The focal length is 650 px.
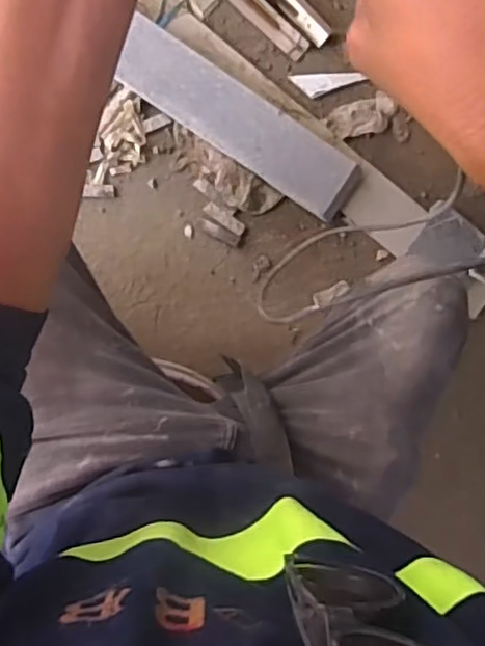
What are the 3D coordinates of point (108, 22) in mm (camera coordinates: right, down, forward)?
(-62, -139, 300)

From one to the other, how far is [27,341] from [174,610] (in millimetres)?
180

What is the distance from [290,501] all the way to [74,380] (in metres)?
0.233

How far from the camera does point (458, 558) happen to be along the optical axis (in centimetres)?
106.3

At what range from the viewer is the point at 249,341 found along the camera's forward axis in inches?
41.33

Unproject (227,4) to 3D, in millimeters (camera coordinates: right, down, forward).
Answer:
(-24, -511, 1045)

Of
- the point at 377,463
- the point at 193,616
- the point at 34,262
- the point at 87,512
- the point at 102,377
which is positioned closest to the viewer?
the point at 193,616

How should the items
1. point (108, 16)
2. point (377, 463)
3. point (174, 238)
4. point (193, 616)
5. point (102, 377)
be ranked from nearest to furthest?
1. point (193, 616)
2. point (108, 16)
3. point (102, 377)
4. point (377, 463)
5. point (174, 238)

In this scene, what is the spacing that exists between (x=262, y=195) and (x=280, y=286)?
0.146 m

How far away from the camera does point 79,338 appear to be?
54.8cm

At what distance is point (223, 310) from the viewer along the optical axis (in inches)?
41.20

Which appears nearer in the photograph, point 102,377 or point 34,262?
point 34,262

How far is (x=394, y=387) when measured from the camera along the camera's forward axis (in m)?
0.646

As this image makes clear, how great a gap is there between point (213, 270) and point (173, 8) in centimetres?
41.7

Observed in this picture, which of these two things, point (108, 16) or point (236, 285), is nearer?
point (108, 16)

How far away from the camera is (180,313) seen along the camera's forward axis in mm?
1036

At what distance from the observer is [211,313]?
1044 mm

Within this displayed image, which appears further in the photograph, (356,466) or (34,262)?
(356,466)

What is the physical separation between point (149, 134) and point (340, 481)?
652 mm

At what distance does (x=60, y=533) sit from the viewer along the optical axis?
0.444m

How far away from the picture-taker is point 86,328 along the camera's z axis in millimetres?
553

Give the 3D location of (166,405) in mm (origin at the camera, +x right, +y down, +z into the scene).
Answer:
(-68, 73, 583)

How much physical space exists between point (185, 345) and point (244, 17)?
535 millimetres
